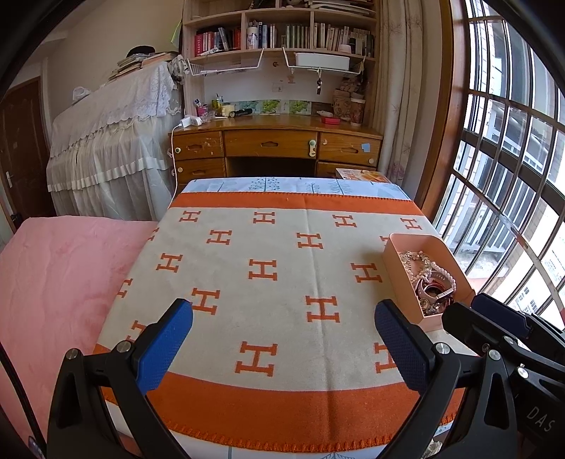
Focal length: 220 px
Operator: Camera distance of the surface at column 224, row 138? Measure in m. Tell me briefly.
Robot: Somewhere near 1.043m.
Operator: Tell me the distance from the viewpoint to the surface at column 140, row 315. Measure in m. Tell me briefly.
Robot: 0.270m.
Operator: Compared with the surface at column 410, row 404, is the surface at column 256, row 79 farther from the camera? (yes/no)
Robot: yes
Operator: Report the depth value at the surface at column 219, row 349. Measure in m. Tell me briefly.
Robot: About 0.244m from the camera.
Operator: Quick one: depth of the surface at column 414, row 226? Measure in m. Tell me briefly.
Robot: 0.448m from the camera.
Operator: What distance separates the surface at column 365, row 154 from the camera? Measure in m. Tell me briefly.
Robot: Depth: 1.024m.
